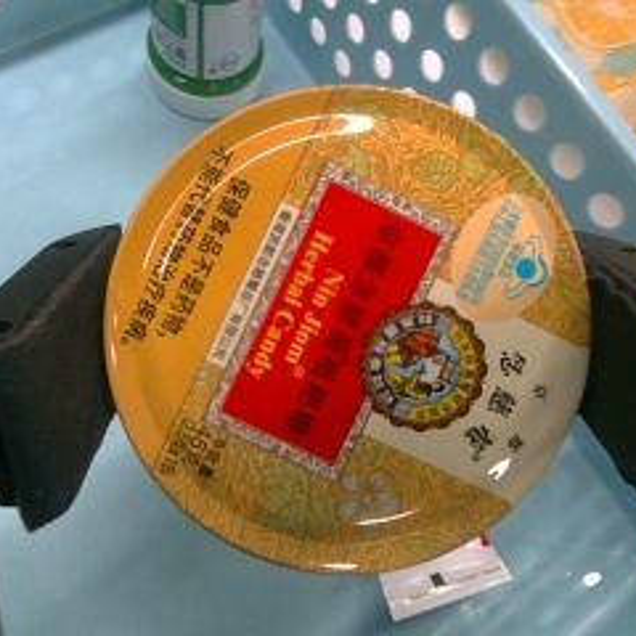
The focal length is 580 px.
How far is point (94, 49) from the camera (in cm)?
20.8
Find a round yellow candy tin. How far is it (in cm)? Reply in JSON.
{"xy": [348, 324], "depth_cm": 7.6}
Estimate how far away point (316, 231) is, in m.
0.08
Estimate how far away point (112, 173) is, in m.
0.20
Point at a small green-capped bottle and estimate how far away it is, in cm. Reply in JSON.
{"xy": [202, 51], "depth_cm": 17.7}
